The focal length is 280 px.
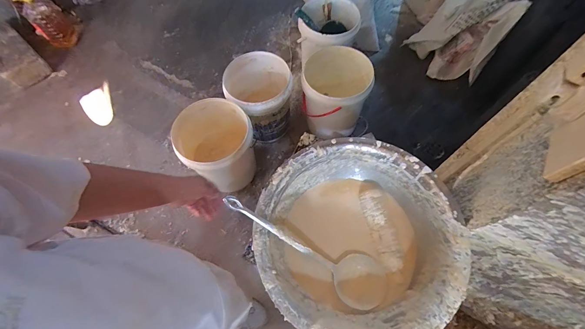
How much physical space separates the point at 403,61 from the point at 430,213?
151.0cm

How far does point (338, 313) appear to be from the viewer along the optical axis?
606mm

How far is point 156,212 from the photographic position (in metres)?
1.349

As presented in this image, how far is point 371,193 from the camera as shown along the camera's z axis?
0.725 metres

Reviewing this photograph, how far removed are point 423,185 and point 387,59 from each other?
1.481 m

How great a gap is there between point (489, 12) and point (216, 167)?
1871 millimetres

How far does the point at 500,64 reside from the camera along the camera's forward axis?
158.9 centimetres

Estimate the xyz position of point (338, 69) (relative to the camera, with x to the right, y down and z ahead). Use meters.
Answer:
(0.228, -0.468, 1.358)

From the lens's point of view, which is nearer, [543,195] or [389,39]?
[543,195]

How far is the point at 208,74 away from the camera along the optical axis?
5.286 feet

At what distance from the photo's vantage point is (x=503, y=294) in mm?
749

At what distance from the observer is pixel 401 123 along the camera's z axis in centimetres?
158.7

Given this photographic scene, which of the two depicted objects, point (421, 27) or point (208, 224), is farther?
point (421, 27)

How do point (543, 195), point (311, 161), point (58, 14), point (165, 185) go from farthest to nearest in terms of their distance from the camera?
point (58, 14), point (311, 161), point (165, 185), point (543, 195)

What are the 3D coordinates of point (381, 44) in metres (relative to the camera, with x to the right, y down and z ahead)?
(0.630, -0.848, 1.941)

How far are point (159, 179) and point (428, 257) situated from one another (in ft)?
1.981

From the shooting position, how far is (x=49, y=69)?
159.6 cm

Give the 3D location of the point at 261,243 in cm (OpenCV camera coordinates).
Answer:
(-6.5, 16.9, 58.5)

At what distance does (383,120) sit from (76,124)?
5.889ft

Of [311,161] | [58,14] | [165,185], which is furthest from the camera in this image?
[58,14]

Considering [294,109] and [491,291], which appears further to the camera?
[294,109]

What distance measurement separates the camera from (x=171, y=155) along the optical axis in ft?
4.794

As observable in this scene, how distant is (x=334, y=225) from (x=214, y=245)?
0.735 m
